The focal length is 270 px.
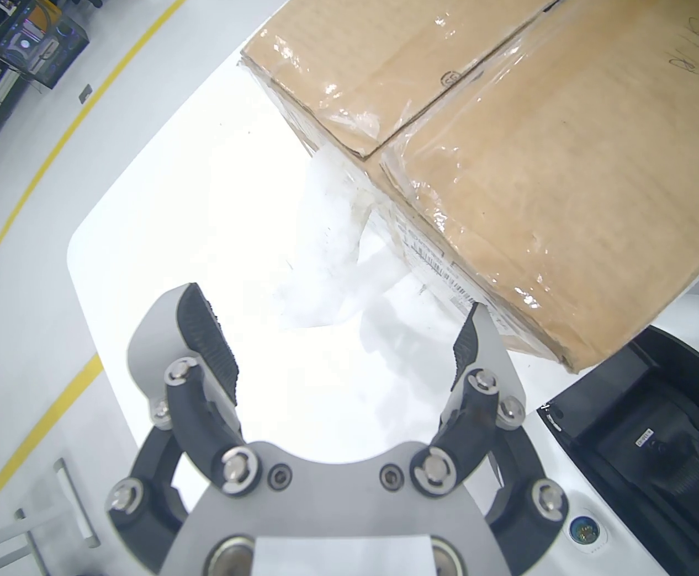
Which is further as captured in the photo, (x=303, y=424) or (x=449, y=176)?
(x=303, y=424)

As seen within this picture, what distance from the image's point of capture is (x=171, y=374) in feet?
0.249

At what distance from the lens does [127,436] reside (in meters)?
1.096

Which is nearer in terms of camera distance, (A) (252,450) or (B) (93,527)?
(A) (252,450)

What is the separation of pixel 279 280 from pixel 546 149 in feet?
0.877

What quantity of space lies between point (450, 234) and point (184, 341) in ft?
0.349

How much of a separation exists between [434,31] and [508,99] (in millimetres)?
56

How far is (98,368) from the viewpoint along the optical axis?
1182 mm

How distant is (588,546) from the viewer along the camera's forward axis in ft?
1.261

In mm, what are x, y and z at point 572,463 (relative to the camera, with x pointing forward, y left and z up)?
(433, -389, -305)

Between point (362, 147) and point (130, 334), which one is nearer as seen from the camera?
point (362, 147)

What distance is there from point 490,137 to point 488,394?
101 millimetres

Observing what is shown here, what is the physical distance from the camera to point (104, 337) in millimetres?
368

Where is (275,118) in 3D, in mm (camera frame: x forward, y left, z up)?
(337, 97, 223)

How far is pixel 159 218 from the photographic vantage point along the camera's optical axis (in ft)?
1.209

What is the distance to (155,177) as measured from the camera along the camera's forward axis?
14.95 inches

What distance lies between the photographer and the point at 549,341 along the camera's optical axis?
100 millimetres

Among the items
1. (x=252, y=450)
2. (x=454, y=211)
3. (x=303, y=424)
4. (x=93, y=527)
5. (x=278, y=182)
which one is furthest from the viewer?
(x=93, y=527)

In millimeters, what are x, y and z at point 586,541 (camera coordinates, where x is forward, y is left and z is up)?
(386, -397, -422)

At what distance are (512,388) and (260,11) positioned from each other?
1.805 metres

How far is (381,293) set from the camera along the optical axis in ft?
0.912

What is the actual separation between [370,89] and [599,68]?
9.9 centimetres

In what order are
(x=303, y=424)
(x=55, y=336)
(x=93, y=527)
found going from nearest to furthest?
(x=303, y=424)
(x=93, y=527)
(x=55, y=336)
